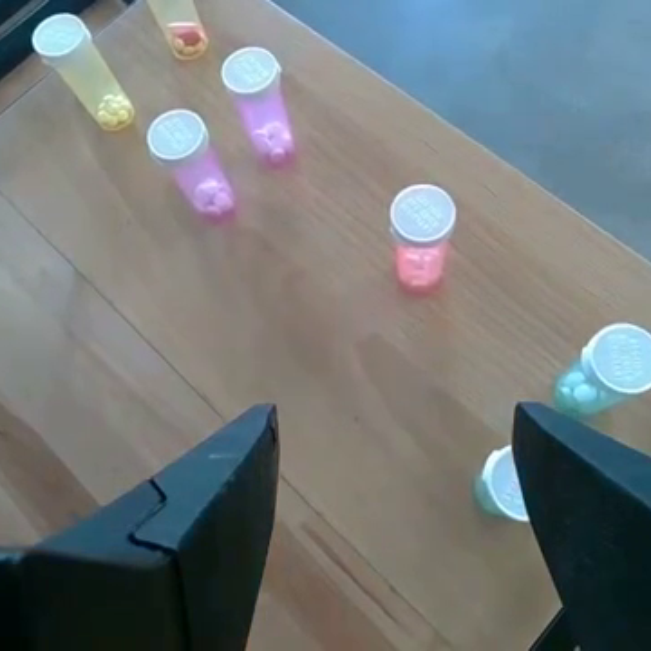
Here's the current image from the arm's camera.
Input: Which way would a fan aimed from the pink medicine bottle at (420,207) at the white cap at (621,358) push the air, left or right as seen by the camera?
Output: right
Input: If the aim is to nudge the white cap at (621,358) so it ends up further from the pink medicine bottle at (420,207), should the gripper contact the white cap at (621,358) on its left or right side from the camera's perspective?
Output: left
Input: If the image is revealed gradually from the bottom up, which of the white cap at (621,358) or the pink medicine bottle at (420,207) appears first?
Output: the white cap
